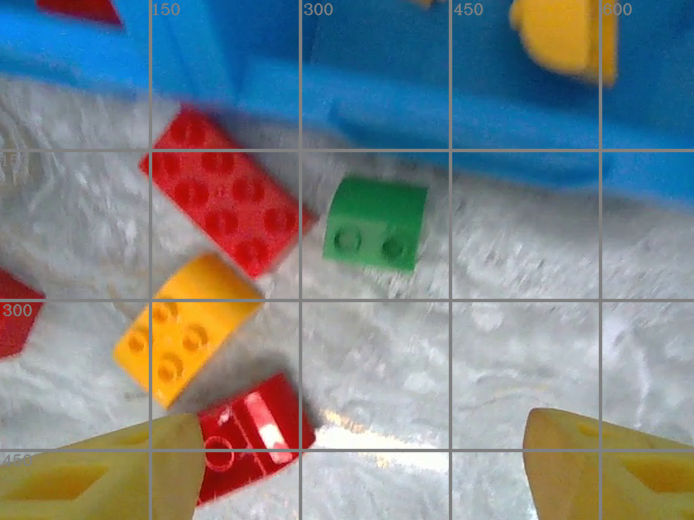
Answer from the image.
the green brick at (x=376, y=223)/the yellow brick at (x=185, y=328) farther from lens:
yellow brick
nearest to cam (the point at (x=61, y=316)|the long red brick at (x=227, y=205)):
long red brick at (x=227, y=205)
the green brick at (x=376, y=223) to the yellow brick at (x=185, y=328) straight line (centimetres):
8.5
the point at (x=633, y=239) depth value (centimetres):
16.7
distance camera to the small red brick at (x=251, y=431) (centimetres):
17.7
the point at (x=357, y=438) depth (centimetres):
19.2
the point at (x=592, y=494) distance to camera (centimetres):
6.7
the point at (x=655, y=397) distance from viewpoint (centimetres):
17.0
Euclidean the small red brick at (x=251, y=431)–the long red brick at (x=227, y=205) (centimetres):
8.6
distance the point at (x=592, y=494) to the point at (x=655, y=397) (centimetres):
13.2
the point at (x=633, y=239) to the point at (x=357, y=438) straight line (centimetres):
13.3
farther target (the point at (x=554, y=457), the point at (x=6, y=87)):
point at (x=6, y=87)
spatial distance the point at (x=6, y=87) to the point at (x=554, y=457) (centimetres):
25.0
